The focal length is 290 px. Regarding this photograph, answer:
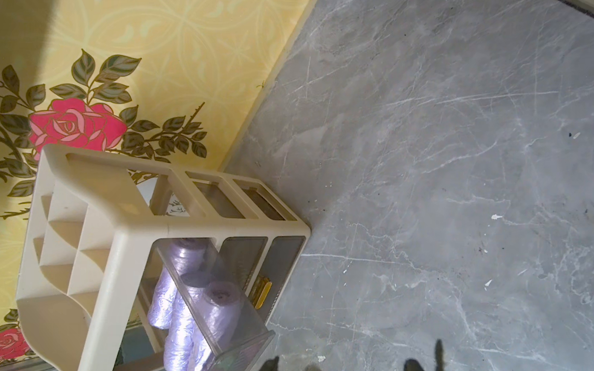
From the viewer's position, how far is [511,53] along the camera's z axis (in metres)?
0.295

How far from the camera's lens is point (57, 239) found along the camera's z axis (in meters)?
0.333

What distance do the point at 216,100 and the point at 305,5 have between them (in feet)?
0.748

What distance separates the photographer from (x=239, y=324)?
0.266m

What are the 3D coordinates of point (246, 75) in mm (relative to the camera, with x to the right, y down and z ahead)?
(-89, -189, 578)

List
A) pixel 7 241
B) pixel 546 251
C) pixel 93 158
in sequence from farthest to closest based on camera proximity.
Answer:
pixel 7 241, pixel 93 158, pixel 546 251

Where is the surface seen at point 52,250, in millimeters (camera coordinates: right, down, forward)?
(-255, 67, 338)

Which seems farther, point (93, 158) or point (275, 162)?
point (275, 162)

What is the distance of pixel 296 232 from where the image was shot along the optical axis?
428 millimetres

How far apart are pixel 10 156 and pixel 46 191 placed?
20.6 centimetres

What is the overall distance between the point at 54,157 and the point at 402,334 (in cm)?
42.3

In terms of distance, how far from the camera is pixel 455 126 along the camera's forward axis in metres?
0.325

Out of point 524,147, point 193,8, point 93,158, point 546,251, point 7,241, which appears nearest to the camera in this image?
point 546,251

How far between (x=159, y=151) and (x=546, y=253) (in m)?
0.622

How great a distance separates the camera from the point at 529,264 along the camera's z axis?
0.257 meters

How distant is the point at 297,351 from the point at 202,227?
0.864 ft

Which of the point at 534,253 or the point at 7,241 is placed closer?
the point at 534,253

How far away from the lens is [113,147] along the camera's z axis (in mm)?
551

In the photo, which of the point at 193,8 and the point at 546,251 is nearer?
the point at 546,251

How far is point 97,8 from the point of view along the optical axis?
0.429 meters

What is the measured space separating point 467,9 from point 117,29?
45.9 cm

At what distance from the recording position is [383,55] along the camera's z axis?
0.405 meters

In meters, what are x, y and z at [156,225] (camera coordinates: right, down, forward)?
(-0.129, 0.037, 0.289)
